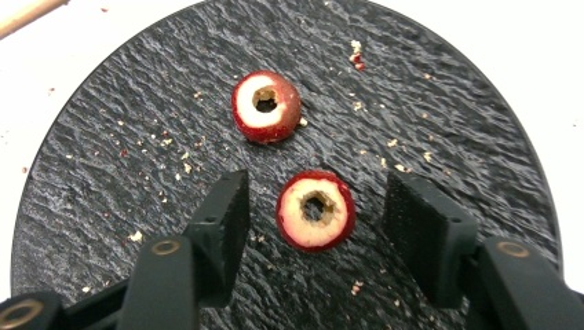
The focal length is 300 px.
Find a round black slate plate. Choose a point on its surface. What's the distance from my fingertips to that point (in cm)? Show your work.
Where the fingertips would meet: at (314, 187), depth ≈ 11.2 cm
Round black slate plate: at (420, 99), depth ≈ 12.5 cm
Forward = object depth - fingertip depth = 12.5 - 11.2 = 1.3 cm
Right of the fingertips ≈ 4.5 cm
Down from the fingertips ≈ -3.6 cm
Distance = √(forward² + right² + down²) = √(1.3² + 4.5² + (-3.6)²) = 5.9 cm
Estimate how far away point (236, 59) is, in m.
0.137
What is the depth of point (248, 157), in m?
0.134
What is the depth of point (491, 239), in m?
0.064
